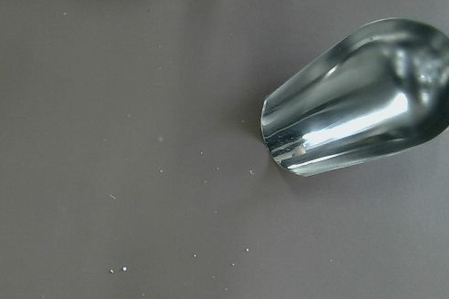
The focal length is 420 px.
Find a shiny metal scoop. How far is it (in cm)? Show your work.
Pixel: (385, 89)
Endpoints: (360, 28), (394, 153)
Size in pixels = √((394 − 360)² + (153 − 28)²) = 130 px
True size ≈ 9.5 cm
Distance = focal length × true size / size in pixels = 420 × 9.5 / 130 = 30.7 cm
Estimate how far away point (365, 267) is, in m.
0.323
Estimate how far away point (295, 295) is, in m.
0.327
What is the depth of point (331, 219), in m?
0.331
